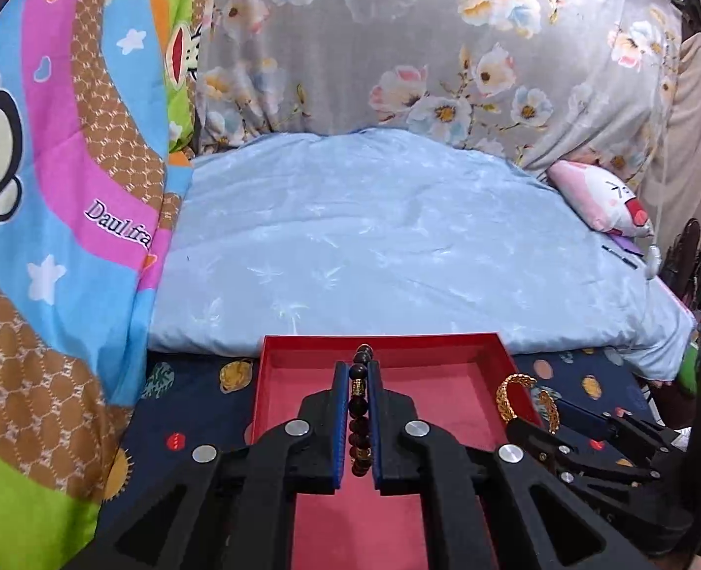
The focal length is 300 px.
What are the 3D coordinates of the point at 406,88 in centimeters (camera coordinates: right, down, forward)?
(17.0, -61.4, 79.3)

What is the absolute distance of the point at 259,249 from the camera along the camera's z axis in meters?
0.391

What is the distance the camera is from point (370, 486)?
0.685ft

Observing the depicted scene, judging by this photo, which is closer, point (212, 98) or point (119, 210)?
point (119, 210)

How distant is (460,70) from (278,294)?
88.9 cm

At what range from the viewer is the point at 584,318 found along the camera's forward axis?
1.181 ft

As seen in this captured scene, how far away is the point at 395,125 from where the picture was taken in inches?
35.38

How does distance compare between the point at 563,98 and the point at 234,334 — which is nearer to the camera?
the point at 234,334

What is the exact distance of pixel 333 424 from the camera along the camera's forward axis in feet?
0.256

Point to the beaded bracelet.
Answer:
[358,409]

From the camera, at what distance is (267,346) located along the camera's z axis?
26.7 cm

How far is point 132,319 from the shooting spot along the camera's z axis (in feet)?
0.856

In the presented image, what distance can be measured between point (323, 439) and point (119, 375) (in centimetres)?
27.6

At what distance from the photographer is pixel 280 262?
37.7 centimetres

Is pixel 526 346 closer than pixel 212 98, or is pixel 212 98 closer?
pixel 526 346

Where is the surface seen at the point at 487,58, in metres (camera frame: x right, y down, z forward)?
(0.424, -0.713, 0.680)

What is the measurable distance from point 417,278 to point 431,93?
74.6 centimetres

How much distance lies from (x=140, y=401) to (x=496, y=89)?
3.772ft
